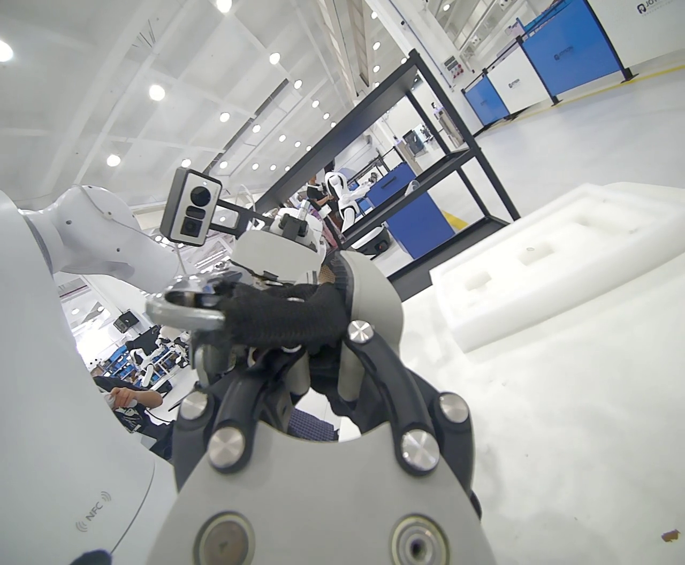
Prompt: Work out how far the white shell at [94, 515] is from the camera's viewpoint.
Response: I'd say 0.223 meters.

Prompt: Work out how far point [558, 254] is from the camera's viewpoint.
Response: I'd say 0.330 meters.

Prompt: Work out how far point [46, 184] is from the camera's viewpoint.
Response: I'd say 3.356 meters.

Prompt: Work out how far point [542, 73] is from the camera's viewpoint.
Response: I'd say 3.096 meters.

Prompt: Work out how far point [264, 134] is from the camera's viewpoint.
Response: I'd say 5.812 meters.

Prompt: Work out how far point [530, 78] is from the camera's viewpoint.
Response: I'd say 3.329 meters.

